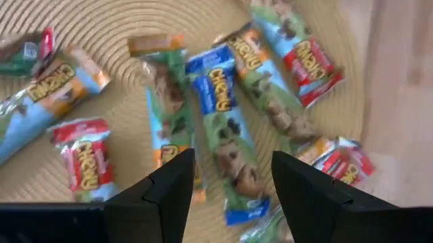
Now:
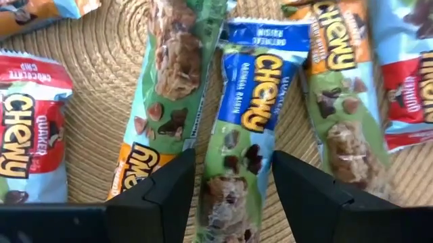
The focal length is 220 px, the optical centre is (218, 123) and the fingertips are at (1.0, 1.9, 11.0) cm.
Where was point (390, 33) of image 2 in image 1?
[276, 40]
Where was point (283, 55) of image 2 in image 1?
[222, 65]
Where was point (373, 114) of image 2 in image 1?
[283, 87]
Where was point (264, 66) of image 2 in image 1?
[214, 75]
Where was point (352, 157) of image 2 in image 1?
[280, 114]
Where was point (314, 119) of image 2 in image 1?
[255, 102]
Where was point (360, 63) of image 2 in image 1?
[263, 61]
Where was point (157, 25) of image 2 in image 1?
[150, 78]
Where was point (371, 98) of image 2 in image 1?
[278, 78]
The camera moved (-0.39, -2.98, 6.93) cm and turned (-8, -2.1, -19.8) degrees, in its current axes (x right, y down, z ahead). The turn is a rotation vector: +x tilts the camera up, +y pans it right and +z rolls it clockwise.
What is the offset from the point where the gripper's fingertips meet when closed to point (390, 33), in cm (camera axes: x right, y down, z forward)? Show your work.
Match in image 1: (276, 40)
Lens distortion: small
With the camera's turn undone = (276, 40) rotated by (8, 2.1, 19.8) degrees = (320, 31)
Disparity in x = 320 − 390 = -70 px
Pixels from centre = 320 − 218 = 102 px
Depth = (focal length × move right − pixels from centre × move ahead) ÷ disparity = (220 × (-0.39) − 102 × 6.93) ÷ (-70) = (-85.8 − 706.86) ÷ (-70) = -792.66 ÷ (-70) = 11.3 cm
Right of the camera ≈ 9.0 cm
Down from the camera ≈ -4.7 cm
Offset = (right, down, depth) − fingertips = (9.0, -4.7, 11.3) − (1.0, 1.9, 11.0) = (8.0, -6.6, 0.3) cm
Between the fingers? no
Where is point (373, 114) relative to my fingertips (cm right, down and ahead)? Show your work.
Match in image 1: (283, 87)
Lens distortion: small
With the camera's turn undone = (283, 87) rotated by (8, 2.1, 19.8) degrees = (308, 81)
Disparity in x = 308 − 373 = -65 px
Pixels from centre = 308 − 218 = 90 px
Depth = (focal length × move right − pixels from centre × move ahead) ÷ disparity = (220 × (-0.39) − 90 × 6.93) ÷ (-65) = (-85.8 − 623.7) ÷ (-65) = -709.5 ÷ (-65) = 10.9 cm
Right of the camera = (x − centre x) × depth ÷ focal length = (373 − 218) × 10.9 ÷ 220 = 7.7 cm
Down from the camera = (y − centre y) × depth ÷ focal length = (114 − 123) × 10.9 ÷ 220 = -0.4 cm
Offset = (right, down, depth) − fingertips = (7.7, -0.4, 10.9) − (1.0, 1.9, 11.0) = (6.7, -2.3, -0.1) cm
Between the fingers? no
